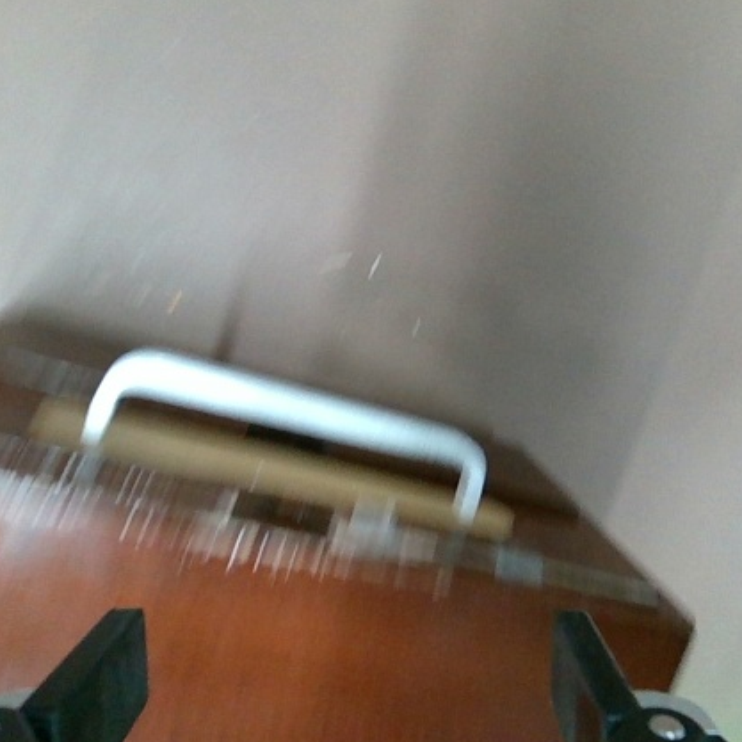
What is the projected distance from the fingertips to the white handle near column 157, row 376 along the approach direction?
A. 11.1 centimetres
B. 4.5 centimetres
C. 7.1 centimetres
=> A.
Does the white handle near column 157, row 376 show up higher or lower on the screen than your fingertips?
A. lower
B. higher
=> B.
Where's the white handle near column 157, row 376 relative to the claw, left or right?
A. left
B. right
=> A.
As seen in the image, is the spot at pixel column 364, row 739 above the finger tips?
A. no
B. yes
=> A.
